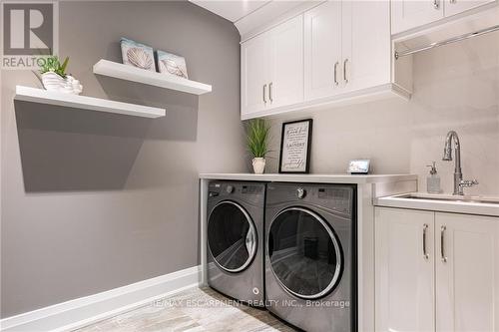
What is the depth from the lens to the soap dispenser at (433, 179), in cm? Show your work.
Edge pixels: (433, 161), (434, 193)
Actual size parallel to the image plane ≈ 21.2 cm
Size in pixels = √((434 − 433)² + (193 − 161)²) = 32 px
Focal length ≈ 290 px
Depth = focal length × actual size / size in pixels = 290 × 21.2 / 32 = 192.1 cm
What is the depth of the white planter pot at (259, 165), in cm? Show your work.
Edge pixels: (258, 157), (258, 174)
Actual size parallel to the image plane ≈ 16.0 cm
Size in pixels = 174 − 157 = 17 px
Depth = focal length × actual size / size in pixels = 290 × 16.0 / 17 = 272.9 cm
